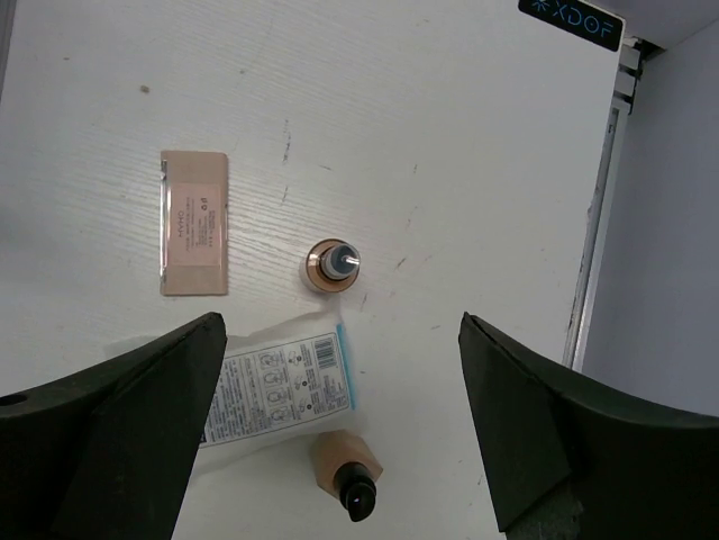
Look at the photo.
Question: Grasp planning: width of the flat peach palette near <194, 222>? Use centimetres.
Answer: 4.9 centimetres

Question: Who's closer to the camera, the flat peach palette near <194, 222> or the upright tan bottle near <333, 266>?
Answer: The upright tan bottle

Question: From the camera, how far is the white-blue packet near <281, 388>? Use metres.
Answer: 0.291 metres

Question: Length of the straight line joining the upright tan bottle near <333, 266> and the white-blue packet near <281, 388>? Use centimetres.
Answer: 9.1 centimetres

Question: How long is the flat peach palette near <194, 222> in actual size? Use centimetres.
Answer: 10.5 centimetres

